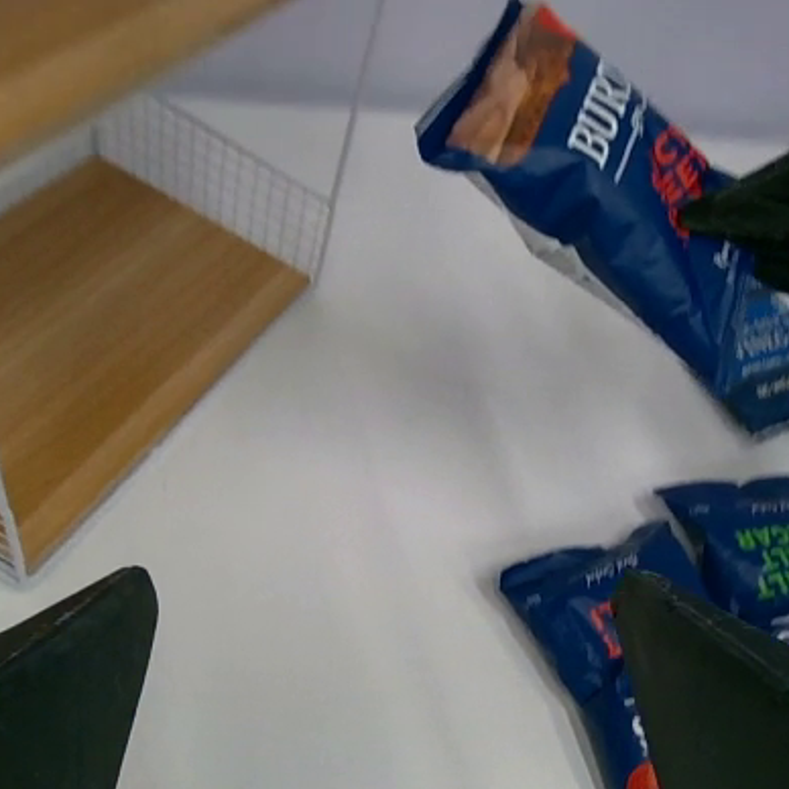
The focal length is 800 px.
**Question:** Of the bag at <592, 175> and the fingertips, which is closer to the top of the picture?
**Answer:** The bag at <592, 175>

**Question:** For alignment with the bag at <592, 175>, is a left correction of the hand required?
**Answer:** No

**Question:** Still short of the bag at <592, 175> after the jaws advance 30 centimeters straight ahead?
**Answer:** No

